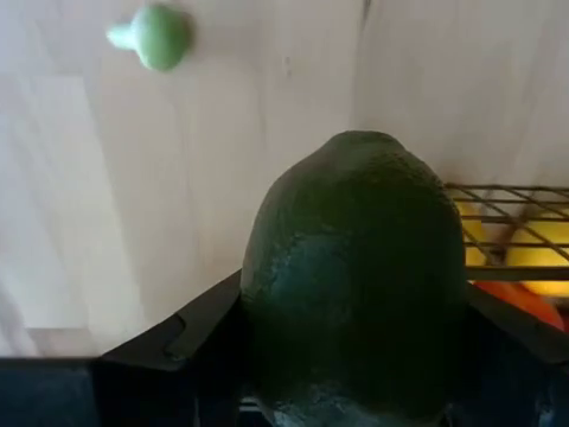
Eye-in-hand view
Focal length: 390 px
The depth of the basket at column 560, row 231 exceeds that of the surface at column 298, row 255 by 0.132 m.
The distance between the lens and the surface at column 445, row 17 is 0.186 m.
Measured in 3D, the distance from the surface at column 298, row 255 to the surface at column 134, row 250 is 0.204 m.
The surface at column 558, row 32 lies at roughly 0.192 m from the camera.
Measured in 3D, the distance from the dark green round fruit at column 357, row 273 to the surface at column 388, row 222 is 0.011 m.
